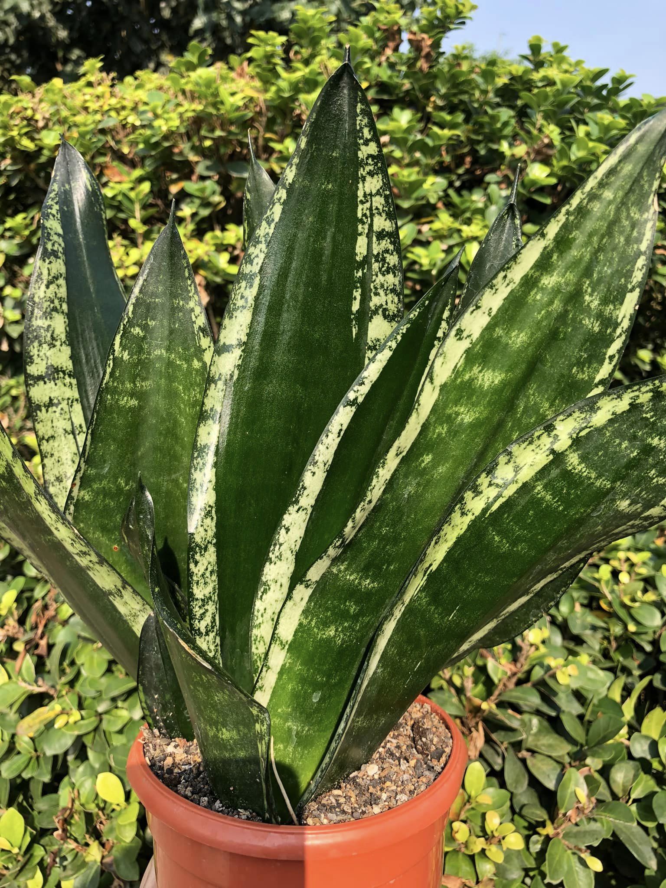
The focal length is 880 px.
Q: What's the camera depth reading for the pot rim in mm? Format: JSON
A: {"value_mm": 378}
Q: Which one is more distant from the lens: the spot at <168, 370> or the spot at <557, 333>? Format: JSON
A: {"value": "spot at <168, 370>"}
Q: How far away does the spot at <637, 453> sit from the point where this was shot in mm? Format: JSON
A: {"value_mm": 333}
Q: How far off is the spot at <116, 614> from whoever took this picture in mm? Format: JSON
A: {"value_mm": 433}
